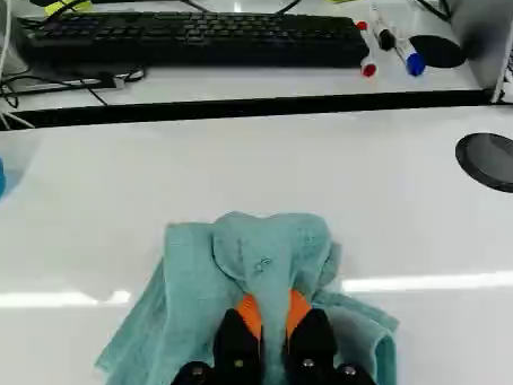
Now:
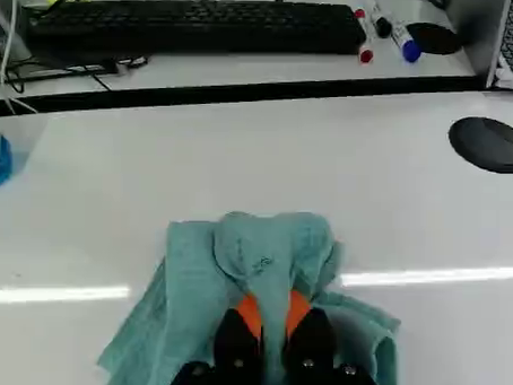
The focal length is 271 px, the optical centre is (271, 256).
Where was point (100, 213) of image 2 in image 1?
[94, 236]
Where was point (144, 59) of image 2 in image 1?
[141, 73]
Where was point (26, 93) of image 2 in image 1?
[21, 107]
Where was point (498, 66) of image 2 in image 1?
[505, 80]
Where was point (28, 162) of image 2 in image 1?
[22, 179]
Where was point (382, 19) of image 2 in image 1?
[385, 32]
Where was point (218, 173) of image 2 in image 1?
[218, 192]
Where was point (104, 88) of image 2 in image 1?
[101, 103]
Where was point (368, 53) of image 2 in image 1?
[371, 67]
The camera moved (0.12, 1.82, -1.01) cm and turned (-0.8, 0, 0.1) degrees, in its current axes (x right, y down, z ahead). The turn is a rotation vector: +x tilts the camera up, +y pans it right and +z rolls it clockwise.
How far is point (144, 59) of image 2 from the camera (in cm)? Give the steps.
In image 1: (141, 73)
Lens distortion: small
With the camera's turn undone = (141, 73) rotated by (0.8, 0, -0.1) degrees = (139, 68)
Shift in y = 68 - 59 = 9 px, too small to triangulate
Depth by eye: about 34.8 cm
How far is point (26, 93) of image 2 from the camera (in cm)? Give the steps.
In image 1: (21, 107)
Lens distortion: too large to triangulate
Depth by eye: about 32.4 cm
